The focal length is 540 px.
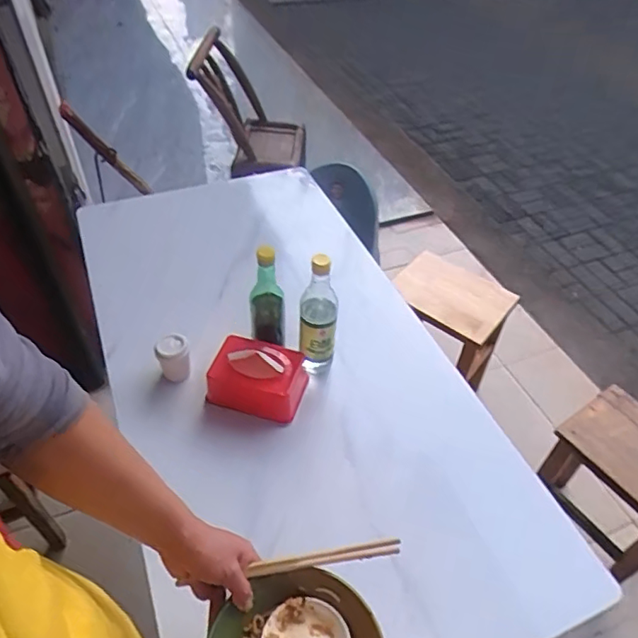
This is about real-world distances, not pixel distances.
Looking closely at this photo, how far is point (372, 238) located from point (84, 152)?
42.56 inches

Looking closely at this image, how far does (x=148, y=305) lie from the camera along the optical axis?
1404 mm

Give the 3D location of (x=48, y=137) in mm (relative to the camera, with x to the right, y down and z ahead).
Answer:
(-663, -445, 1328)

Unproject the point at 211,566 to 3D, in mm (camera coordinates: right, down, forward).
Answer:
(-116, 265, 581)

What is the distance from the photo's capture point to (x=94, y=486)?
53.6 centimetres

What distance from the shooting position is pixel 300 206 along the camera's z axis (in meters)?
1.47

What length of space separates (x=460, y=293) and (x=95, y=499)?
1185 mm

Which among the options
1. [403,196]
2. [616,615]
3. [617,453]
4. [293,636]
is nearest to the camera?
[293,636]

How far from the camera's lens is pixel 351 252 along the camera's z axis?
1323 millimetres

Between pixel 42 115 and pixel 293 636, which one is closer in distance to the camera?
pixel 293 636

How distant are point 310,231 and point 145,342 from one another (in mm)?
502

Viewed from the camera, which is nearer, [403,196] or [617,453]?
[617,453]

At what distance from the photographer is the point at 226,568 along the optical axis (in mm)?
584

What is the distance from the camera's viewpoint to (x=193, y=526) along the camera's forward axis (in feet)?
1.92

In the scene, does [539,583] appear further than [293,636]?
Yes

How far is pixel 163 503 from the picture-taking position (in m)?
0.57

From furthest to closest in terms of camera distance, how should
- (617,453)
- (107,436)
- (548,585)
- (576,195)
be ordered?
1. (576,195)
2. (617,453)
3. (548,585)
4. (107,436)

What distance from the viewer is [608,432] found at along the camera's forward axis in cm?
119.6

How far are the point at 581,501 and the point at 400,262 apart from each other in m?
1.12

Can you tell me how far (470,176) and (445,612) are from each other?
2305mm

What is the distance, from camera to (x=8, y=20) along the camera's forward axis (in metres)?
1.15

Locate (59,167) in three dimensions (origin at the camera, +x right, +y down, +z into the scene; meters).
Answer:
(-0.660, -0.385, 1.375)

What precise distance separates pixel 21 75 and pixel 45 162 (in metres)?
0.20
